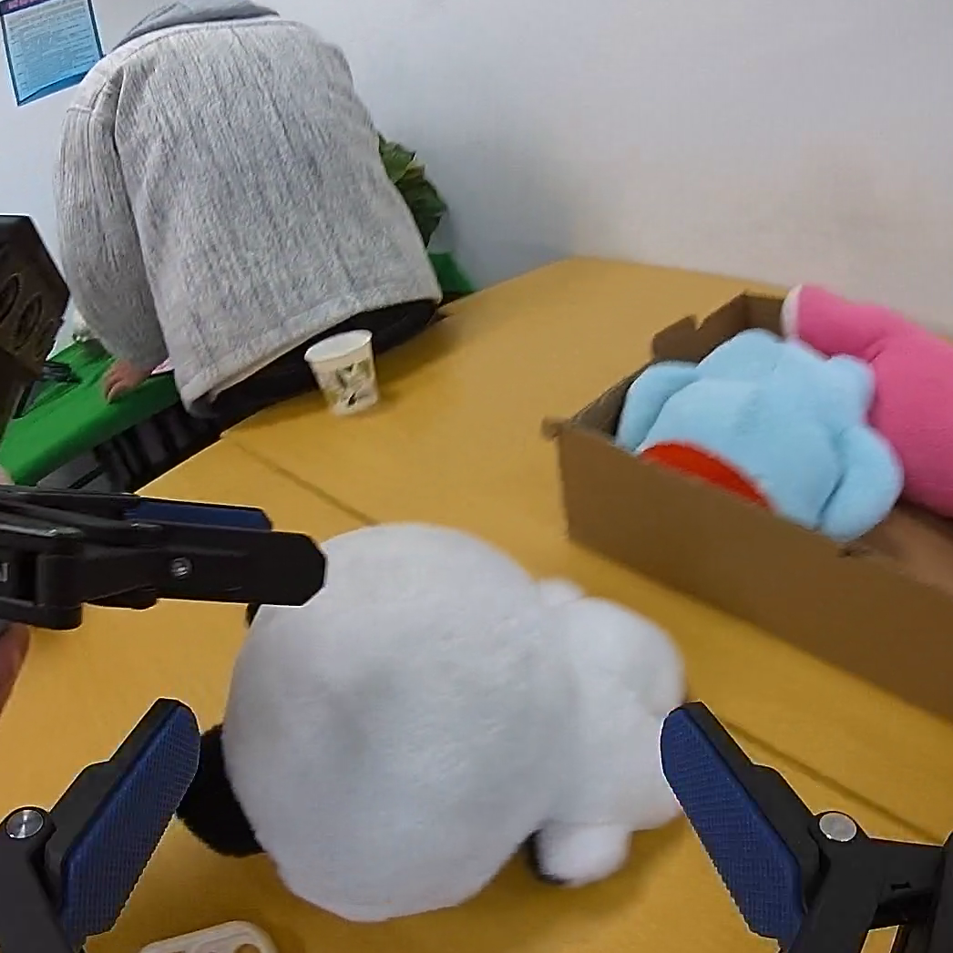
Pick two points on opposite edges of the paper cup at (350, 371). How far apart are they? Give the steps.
Real size ≈ 6.0 cm
Opposite edges: (318, 384), (374, 363)
Size in pixels = √((374 − 318)² + (384 − 363)²) = 60 px
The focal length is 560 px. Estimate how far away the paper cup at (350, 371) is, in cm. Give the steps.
Depth = focal length × real size ÷ size in pixels = 560 × 6.0 ÷ 60 = 56.0 cm
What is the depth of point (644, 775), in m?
0.18
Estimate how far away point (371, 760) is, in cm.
15.3
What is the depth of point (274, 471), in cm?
51.4
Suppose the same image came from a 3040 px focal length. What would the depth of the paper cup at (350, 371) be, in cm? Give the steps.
Depth = focal length × real size ÷ size in pixels = 3040 × 6.0 ÷ 60 = 304.0 cm
